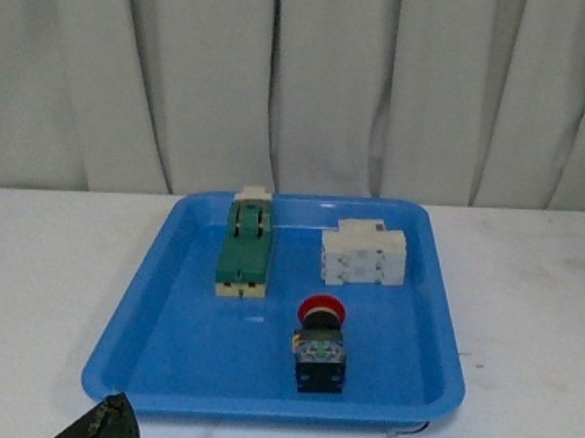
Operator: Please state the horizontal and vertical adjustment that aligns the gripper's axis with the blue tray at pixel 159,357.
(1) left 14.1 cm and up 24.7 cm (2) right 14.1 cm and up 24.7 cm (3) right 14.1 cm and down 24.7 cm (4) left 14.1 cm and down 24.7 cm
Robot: (4)
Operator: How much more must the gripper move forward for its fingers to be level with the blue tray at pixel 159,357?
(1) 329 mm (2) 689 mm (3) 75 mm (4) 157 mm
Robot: (1)
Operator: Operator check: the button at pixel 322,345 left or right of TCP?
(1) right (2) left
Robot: (2)
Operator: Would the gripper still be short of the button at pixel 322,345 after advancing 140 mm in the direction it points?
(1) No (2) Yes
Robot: (2)
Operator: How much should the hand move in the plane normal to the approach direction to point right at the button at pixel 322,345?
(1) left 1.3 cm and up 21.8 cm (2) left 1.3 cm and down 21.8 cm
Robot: (2)
